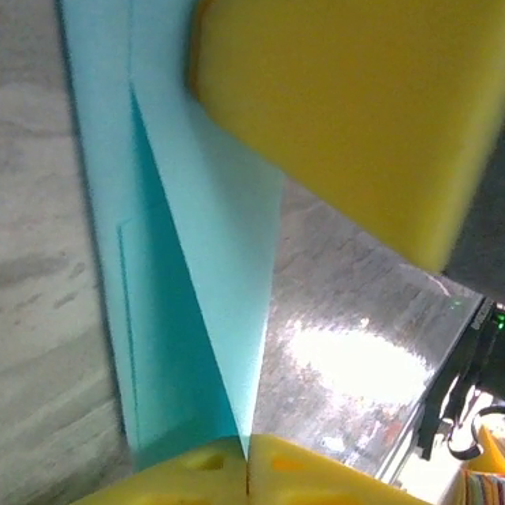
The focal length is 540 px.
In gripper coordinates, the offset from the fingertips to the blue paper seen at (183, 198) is 1.0 centimeters left, 4.6 centimeters up and 0.9 centimeters forward.
